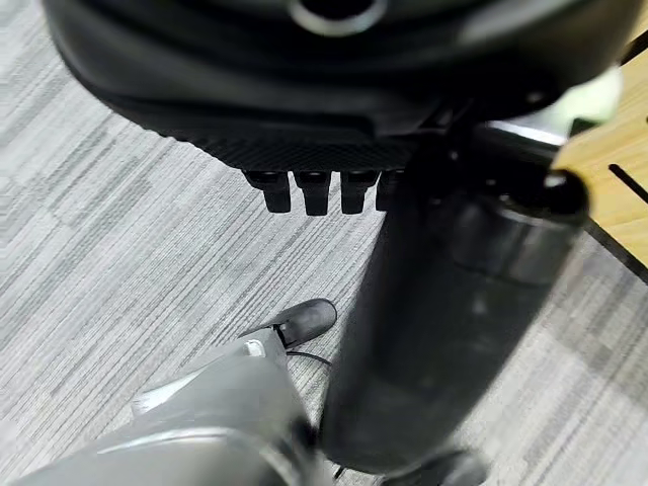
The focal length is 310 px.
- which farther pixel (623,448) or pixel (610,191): pixel (623,448)
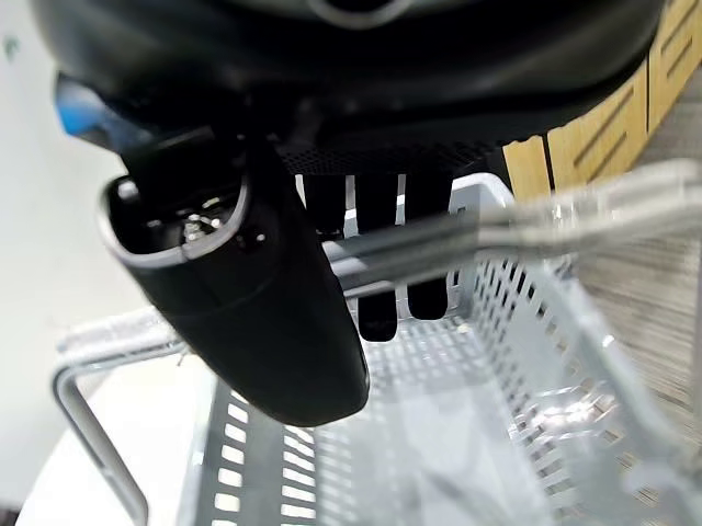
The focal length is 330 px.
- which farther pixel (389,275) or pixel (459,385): pixel (459,385)
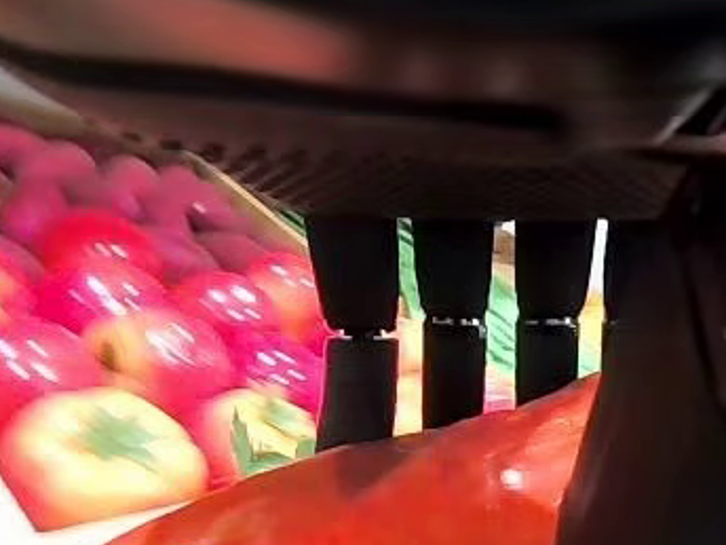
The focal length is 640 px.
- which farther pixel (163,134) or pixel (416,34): pixel (163,134)
